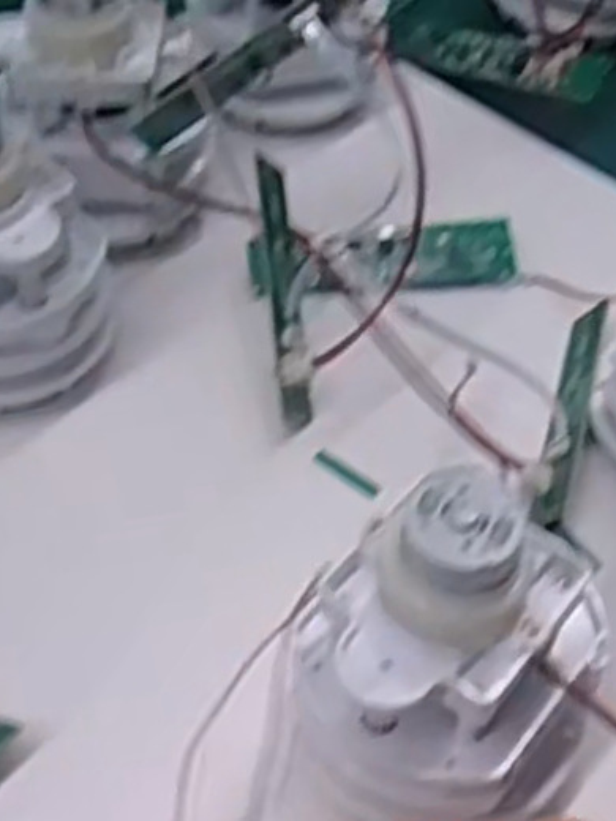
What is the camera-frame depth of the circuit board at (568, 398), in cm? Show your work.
Edge pixels: (594, 305), (548, 528)
True span across the line of sight ~ 6.7 cm
Span in pixels = sqrt((594 - 548)**2 + (528 - 305)**2) = 228 px
Focal length ~ 1230 px
Depth = focal length * true span / span in pixels = 1230 * 6.7 / 228 = 36.1 cm
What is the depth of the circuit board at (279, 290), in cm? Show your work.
Edge pixels: (270, 162), (293, 433)
True span across the line of sight ~ 8.2 cm
Span in pixels = sqrt((293 - 270)**2 + (433 - 162)**2) = 272 px
Depth = focal length * true span / span in pixels = 1230 * 8.2 / 272 = 37.1 cm
